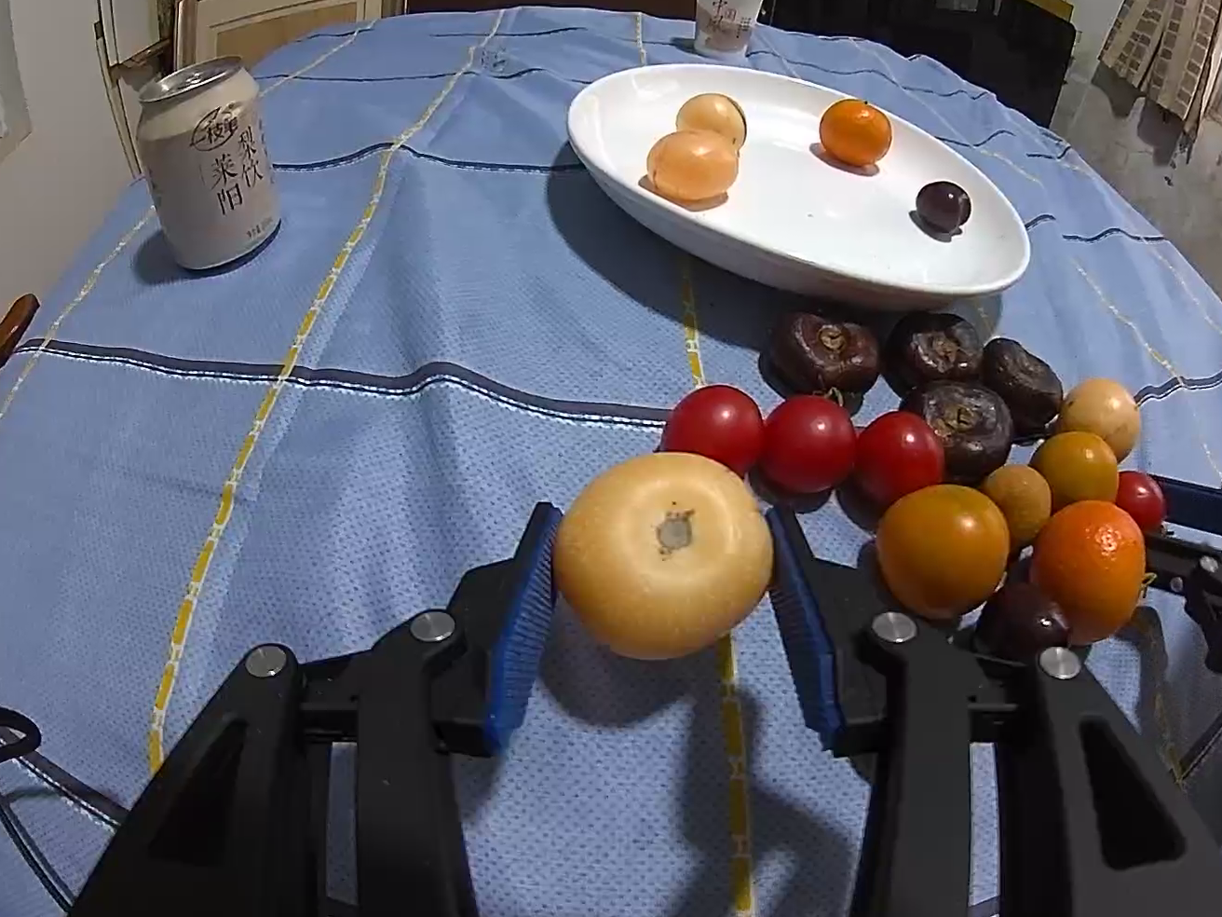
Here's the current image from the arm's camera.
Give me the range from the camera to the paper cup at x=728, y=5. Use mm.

Estimated at 465 millimetres.

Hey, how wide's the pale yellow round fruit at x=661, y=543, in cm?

About 4.1 centimetres.

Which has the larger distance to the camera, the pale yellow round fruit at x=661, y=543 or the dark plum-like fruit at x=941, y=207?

The dark plum-like fruit, I'd say.

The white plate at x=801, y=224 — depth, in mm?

274 millimetres from the camera.

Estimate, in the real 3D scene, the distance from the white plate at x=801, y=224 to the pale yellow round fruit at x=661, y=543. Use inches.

Close to 8.5 inches.

